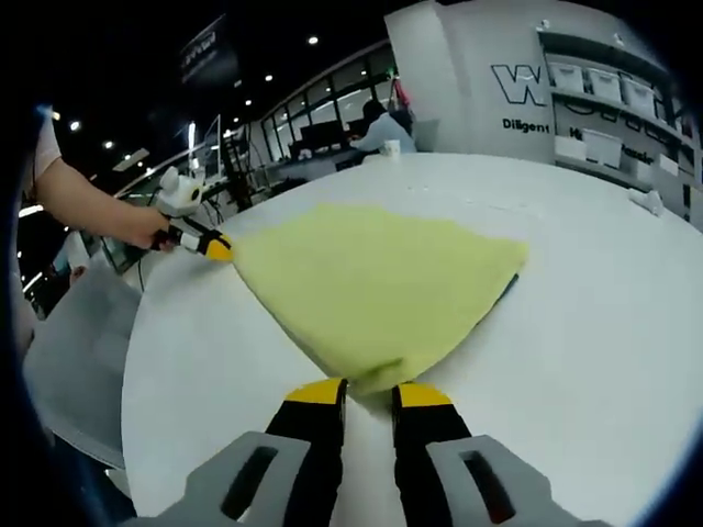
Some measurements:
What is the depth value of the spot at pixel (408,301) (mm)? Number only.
170
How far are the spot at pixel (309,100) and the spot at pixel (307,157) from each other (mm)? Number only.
3036
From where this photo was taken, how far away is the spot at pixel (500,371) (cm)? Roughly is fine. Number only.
11
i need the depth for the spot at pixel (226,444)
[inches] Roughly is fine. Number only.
4
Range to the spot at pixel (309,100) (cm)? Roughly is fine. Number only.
402
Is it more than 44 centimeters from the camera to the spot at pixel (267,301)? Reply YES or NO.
NO
